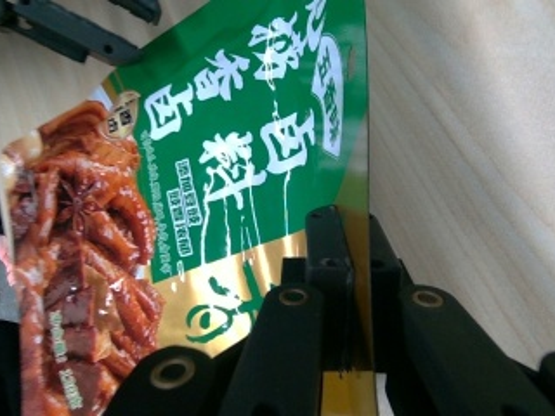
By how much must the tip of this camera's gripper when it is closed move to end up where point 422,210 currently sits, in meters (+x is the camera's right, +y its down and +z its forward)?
(0.032, -0.006, 0.010)

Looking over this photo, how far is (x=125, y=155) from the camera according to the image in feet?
0.556

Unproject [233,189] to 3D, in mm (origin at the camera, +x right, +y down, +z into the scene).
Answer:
(-16, -7, 143)

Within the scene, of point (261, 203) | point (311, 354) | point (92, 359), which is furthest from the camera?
point (92, 359)

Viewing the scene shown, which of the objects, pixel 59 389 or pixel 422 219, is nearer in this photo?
pixel 422 219

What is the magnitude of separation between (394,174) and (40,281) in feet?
0.553

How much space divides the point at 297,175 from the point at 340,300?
63 mm

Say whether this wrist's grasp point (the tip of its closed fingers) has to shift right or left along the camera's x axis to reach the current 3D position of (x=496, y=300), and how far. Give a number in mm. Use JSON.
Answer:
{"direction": "right", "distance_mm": 50}

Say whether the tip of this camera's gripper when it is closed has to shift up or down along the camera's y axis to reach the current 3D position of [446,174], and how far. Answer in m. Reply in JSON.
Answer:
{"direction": "up", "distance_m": 0.018}

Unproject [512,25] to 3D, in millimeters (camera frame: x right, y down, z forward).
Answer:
(75, -59, 116)

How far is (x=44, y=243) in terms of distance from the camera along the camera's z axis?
0.608 ft

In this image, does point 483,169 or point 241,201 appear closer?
point 483,169

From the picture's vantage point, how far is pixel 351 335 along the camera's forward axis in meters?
0.080

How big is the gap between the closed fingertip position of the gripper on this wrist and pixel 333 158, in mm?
24

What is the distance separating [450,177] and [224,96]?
0.090 m

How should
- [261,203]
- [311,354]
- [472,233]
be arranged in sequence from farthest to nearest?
[261,203] > [472,233] > [311,354]

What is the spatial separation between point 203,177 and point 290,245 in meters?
0.044

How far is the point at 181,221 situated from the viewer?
5.91 inches

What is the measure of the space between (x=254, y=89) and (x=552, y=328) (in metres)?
0.126

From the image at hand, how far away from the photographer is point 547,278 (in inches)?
4.07

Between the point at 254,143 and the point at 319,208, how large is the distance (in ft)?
0.122

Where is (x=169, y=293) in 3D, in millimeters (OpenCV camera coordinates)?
(-42, 33, 149)

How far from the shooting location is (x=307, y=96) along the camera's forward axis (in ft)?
0.448

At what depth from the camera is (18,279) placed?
19.6 cm

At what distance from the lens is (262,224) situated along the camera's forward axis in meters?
0.137

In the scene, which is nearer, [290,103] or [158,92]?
[290,103]

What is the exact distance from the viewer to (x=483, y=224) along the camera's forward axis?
11.3cm
